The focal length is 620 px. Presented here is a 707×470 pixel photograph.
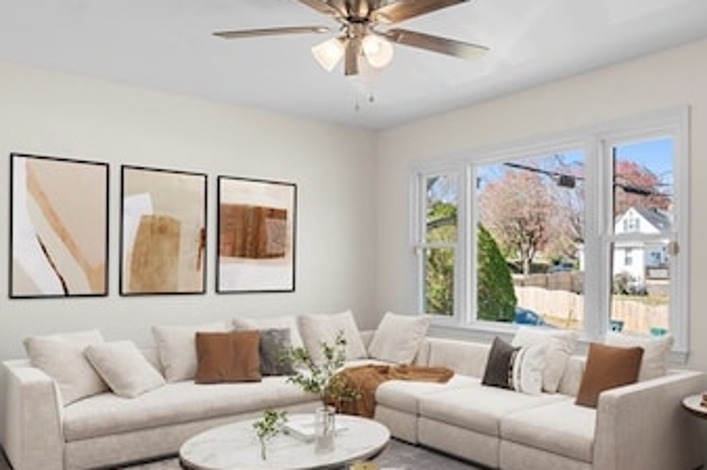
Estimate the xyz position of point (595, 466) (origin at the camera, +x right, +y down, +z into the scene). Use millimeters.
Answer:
(1216, 1177, 2881)

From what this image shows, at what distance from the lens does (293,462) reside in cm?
275

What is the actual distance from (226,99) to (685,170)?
367 cm

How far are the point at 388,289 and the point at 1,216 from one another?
3.11m

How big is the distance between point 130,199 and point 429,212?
8.10 ft

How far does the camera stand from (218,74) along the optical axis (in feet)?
15.6

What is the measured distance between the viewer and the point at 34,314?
4.79m

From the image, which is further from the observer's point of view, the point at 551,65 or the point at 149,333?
the point at 149,333

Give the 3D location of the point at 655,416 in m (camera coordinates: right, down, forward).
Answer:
(1.61, 0.97, 3.00)

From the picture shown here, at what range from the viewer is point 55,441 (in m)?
3.81

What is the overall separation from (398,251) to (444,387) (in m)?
2.02

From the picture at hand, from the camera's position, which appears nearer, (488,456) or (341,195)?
(488,456)

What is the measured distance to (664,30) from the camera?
335 centimetres

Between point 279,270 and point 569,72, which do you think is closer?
point 569,72

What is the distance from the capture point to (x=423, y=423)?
13.3 ft

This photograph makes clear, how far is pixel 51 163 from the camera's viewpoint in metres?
4.87

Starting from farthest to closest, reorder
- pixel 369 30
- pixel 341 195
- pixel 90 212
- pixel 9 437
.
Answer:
pixel 341 195 > pixel 90 212 > pixel 9 437 > pixel 369 30

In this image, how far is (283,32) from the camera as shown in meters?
3.03

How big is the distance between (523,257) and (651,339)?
1.43 metres

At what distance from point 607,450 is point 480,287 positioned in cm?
251

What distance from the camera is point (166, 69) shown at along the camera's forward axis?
473 cm

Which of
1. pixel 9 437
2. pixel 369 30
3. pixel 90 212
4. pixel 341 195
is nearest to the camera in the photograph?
pixel 369 30

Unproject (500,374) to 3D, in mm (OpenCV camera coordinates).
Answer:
(1025, 972, 4106)
